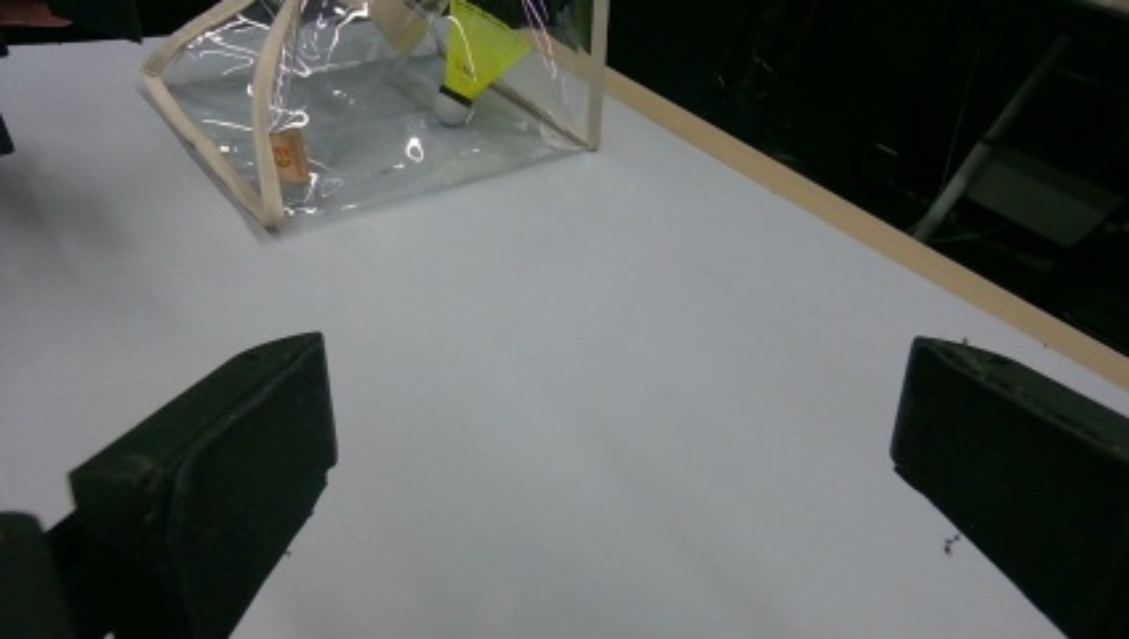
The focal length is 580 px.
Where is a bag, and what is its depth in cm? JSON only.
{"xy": [347, 105], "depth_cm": 42.9}
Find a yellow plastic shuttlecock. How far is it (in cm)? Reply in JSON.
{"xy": [488, 46], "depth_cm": 41.2}
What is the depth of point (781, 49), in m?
1.818
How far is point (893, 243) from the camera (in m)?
0.464
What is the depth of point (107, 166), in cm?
33.4
